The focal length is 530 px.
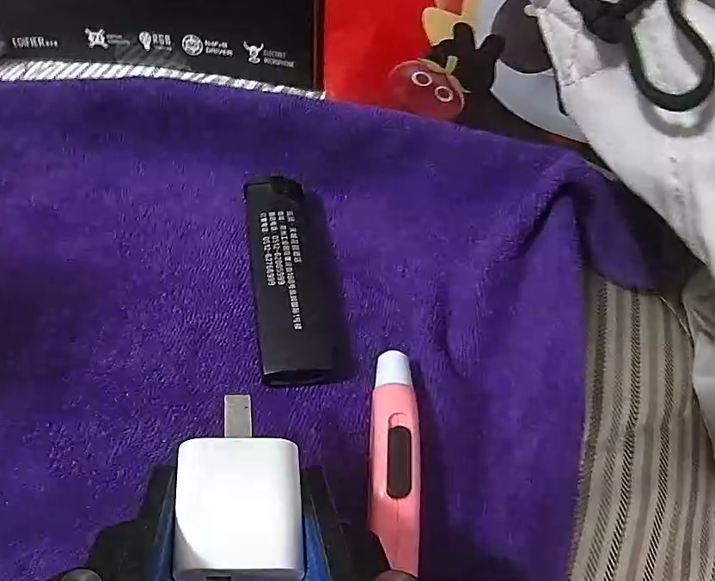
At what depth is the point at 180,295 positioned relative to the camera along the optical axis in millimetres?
166

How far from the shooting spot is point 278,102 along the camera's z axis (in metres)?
0.183

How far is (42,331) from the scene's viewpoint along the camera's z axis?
0.152 metres

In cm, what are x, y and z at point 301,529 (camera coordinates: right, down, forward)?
(-1.0, 4.6, 9.5)

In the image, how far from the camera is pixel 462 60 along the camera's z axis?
19.6cm

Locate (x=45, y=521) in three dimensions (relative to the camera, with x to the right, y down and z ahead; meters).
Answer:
(-0.084, 0.063, 0.116)

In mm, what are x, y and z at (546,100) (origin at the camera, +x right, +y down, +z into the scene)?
(79, -76, 195)

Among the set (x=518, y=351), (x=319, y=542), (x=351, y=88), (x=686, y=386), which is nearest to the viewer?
(x=319, y=542)

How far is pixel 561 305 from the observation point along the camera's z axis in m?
0.143

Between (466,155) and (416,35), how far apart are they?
60 millimetres

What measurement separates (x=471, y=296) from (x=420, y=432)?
4.7 centimetres

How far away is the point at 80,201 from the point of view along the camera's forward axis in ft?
0.619

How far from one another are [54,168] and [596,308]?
0.229m

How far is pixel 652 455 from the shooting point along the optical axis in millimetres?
155

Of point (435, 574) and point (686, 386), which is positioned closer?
point (435, 574)

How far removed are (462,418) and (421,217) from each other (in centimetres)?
7.3

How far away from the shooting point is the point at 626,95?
0.122 meters

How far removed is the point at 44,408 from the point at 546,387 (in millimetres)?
145

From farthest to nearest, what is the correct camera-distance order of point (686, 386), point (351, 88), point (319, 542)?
point (351, 88)
point (686, 386)
point (319, 542)

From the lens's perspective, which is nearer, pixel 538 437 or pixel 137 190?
pixel 538 437

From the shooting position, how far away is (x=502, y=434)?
0.453 feet

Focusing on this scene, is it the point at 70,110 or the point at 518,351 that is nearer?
the point at 518,351

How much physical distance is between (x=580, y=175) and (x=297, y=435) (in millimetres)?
121
